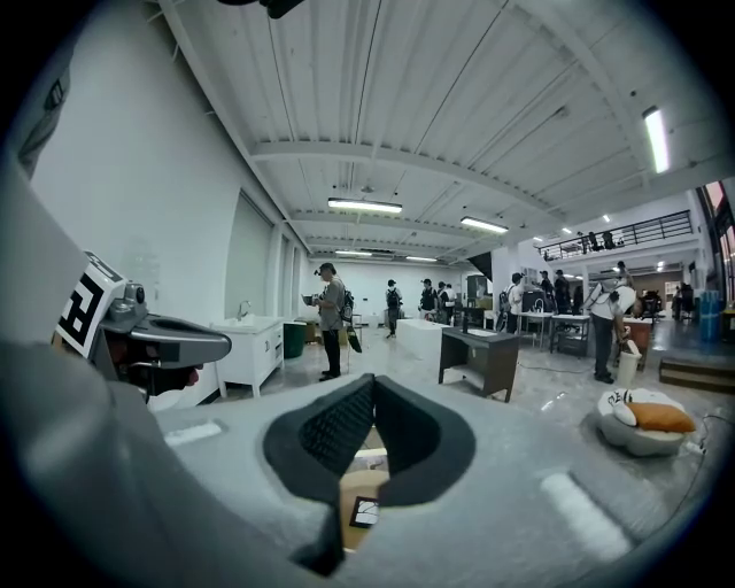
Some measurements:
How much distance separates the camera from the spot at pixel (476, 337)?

159 cm

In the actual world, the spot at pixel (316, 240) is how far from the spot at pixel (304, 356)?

304 cm

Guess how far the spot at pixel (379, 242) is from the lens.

466 cm

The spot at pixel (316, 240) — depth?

456 cm

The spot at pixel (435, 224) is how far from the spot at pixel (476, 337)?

306 cm

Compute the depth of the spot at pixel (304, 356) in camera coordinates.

300 cm

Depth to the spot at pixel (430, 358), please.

295 cm

